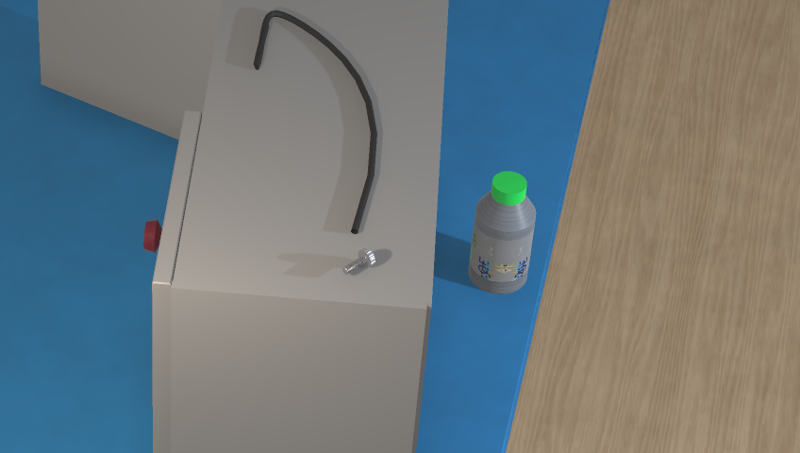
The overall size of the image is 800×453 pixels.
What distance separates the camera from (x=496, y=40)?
233.8 cm

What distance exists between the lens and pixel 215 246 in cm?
175.1

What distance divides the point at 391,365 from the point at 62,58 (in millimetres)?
598

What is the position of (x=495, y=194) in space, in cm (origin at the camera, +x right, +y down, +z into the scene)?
(8.2, -2.7, 200.8)

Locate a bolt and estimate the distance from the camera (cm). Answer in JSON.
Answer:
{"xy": [362, 259], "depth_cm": 173.8}

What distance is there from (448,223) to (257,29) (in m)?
0.290

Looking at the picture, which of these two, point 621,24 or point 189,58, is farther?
point 621,24

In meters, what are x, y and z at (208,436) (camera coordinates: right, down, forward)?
(-0.149, 0.164, 1.819)

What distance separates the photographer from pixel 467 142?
2215 millimetres

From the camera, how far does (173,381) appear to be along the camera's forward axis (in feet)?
5.840

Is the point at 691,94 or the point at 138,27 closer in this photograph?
the point at 138,27

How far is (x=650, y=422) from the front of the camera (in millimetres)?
3111

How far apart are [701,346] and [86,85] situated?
1.282 m

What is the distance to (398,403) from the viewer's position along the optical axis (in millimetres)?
1784

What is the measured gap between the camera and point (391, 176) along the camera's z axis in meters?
1.824

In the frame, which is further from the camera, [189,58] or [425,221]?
[189,58]

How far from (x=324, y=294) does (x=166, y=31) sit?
0.476m

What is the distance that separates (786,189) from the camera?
3.487 m
